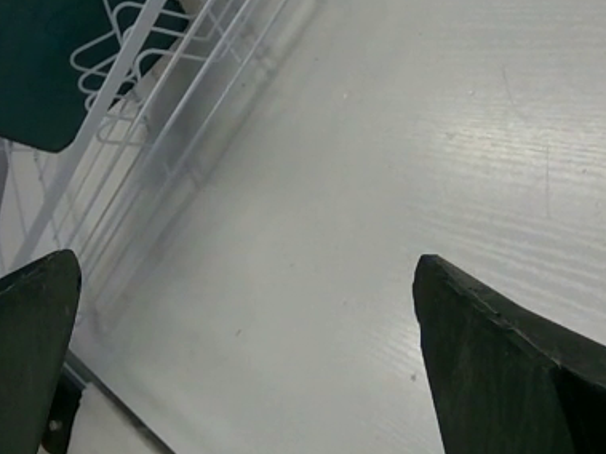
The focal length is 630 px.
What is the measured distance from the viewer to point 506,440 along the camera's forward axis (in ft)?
0.305

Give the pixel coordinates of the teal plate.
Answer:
(15, 15)

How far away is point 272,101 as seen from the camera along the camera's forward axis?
430mm

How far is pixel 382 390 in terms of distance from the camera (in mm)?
341

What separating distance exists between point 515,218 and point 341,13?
17.5 centimetres

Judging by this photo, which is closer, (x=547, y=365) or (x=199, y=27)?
(x=547, y=365)

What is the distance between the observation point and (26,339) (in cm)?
11.6

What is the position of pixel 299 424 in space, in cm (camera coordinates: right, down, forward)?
(-0.2, 11.8, 38.4)

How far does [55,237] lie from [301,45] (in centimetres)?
40.8

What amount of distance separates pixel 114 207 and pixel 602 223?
17.28 inches

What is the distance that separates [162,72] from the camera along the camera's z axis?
540 millimetres

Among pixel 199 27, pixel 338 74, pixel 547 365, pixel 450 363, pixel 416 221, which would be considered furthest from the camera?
pixel 199 27

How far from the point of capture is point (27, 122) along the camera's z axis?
1.530 feet

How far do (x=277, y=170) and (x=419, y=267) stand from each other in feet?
0.911

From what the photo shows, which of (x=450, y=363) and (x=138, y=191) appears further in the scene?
(x=138, y=191)

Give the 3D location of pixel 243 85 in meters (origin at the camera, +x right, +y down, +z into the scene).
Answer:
(-0.044, -0.104, 0.455)

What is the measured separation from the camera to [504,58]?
1.000ft

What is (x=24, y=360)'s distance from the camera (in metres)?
0.116
